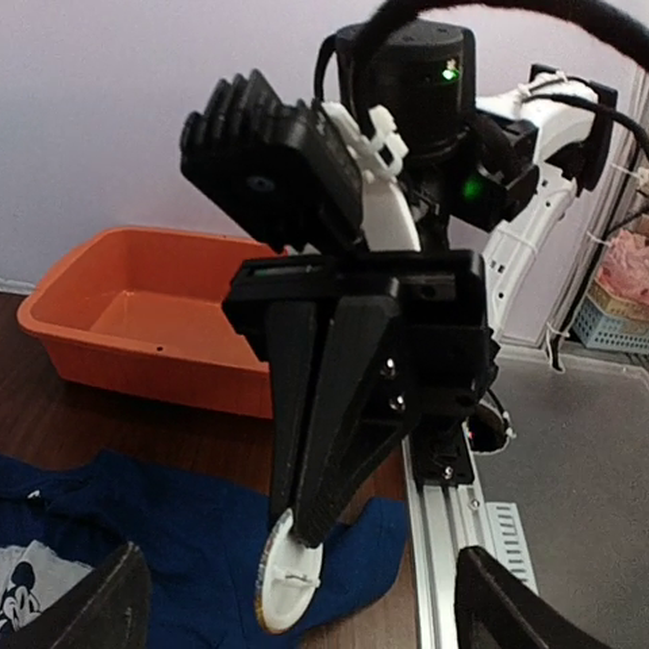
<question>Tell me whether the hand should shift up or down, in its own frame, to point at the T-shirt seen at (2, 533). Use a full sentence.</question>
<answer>In gripper coordinates, pointing straight at the T-shirt seen at (2, 533) requires the gripper to move down.</answer>
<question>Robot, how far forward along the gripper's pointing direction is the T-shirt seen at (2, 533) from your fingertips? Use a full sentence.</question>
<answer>The T-shirt seen at (2, 533) lies ahead of the gripper tips, along the gripper axis, by 6.5 in.</answer>
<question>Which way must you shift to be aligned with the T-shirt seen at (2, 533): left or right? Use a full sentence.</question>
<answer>Relative to the gripper, the T-shirt seen at (2, 533) is on the left.</answer>
